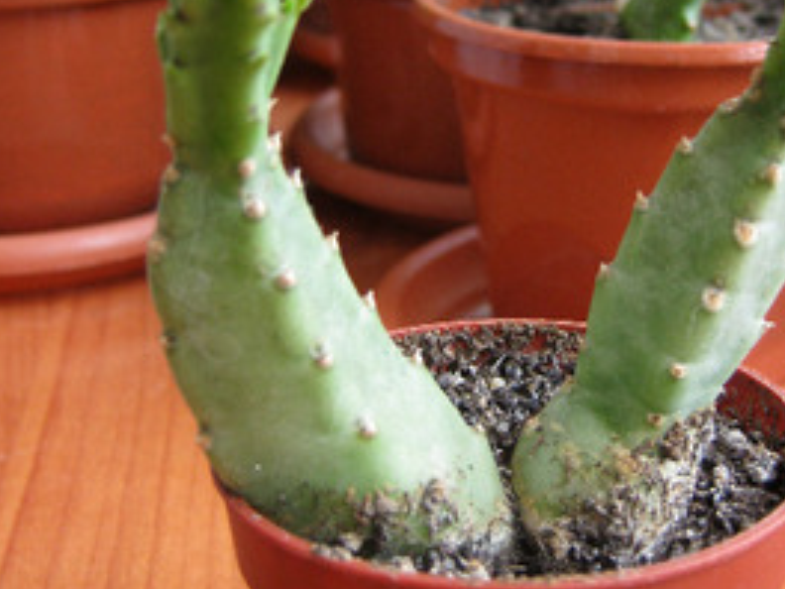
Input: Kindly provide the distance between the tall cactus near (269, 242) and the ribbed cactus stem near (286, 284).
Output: The vector from the tall cactus near (269, 242) to the ribbed cactus stem near (286, 284) has a length of 5 millimeters.
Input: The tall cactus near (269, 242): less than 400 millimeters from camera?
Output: Yes.
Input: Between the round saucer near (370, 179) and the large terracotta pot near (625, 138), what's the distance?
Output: The straight-line distance between the round saucer near (370, 179) and the large terracotta pot near (625, 138) is 123 millimeters.
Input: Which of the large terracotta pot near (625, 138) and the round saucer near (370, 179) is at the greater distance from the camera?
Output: As for the large terracotta pot near (625, 138) and the round saucer near (370, 179), the farther away is the round saucer.
